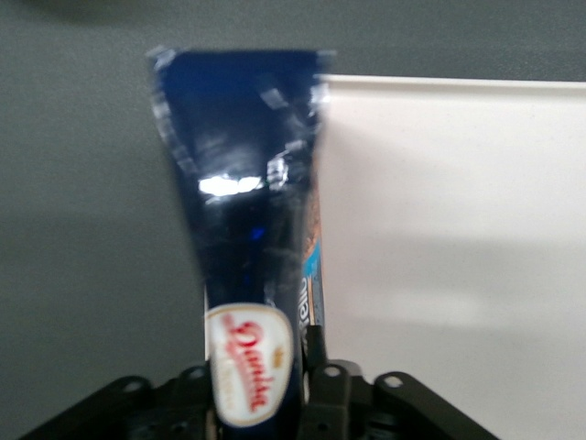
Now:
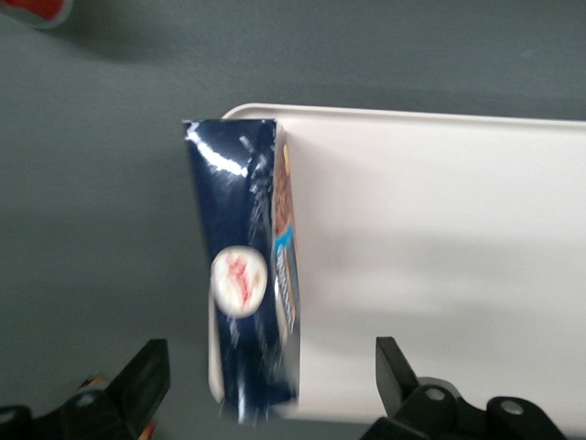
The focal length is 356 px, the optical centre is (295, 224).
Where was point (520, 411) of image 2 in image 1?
on the gripper
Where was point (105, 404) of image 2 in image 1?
on the gripper
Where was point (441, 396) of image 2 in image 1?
on the gripper
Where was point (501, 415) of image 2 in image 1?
on the gripper
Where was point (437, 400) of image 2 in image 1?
on the gripper
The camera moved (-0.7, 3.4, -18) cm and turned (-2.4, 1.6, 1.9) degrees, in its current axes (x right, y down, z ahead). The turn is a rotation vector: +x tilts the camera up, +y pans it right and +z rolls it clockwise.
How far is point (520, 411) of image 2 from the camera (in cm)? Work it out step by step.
In image 1: it moves with the camera, so can't triangulate
Depth by eye ~ 9.2 cm
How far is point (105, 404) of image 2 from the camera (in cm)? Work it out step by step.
In image 1: it moves with the camera, so can't triangulate
Depth by eye ~ 10.3 cm
